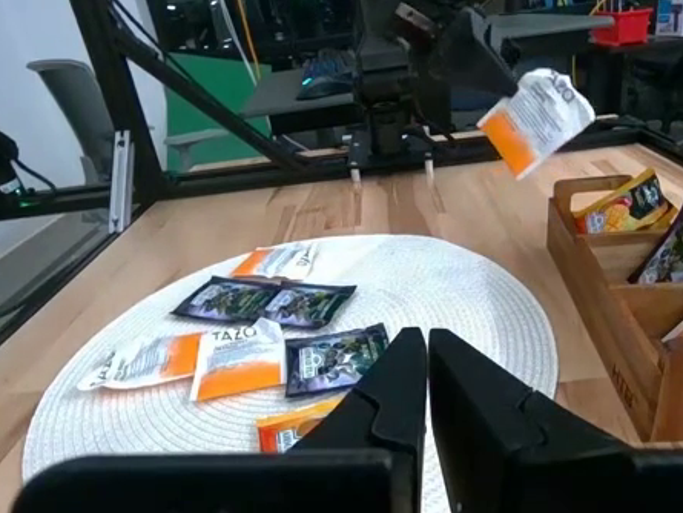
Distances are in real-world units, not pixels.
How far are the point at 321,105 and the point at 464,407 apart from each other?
0.99m

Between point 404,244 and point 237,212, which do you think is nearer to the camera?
point 404,244

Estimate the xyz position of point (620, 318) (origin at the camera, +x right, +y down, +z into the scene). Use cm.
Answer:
(16.6, 3.7, 28.1)

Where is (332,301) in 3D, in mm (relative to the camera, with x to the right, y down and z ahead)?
(-7, 39, 430)

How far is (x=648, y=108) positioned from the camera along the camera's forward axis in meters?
3.05

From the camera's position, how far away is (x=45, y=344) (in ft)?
1.47

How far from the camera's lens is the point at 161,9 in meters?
3.51

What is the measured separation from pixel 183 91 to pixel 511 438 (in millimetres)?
753

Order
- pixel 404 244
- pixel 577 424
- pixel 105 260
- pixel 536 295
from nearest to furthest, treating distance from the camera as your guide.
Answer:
pixel 577 424 → pixel 536 295 → pixel 404 244 → pixel 105 260

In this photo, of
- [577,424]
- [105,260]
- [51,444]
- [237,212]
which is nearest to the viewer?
[577,424]

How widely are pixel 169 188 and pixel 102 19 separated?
237mm

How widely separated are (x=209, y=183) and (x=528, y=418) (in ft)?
2.50

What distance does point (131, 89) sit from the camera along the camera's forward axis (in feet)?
2.32

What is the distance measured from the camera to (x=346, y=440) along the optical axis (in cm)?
6.0

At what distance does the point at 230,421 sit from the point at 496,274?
249 mm

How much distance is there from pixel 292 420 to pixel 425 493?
97 millimetres

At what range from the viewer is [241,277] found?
50.1 cm

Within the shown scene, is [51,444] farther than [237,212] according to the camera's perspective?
No

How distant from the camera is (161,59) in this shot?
711mm

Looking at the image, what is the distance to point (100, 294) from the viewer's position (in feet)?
1.72

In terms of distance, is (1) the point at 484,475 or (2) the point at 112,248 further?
(2) the point at 112,248

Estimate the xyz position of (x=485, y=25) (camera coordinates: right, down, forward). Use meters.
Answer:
(0.127, -0.203, 0.429)

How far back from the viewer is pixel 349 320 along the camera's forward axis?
1.313 ft
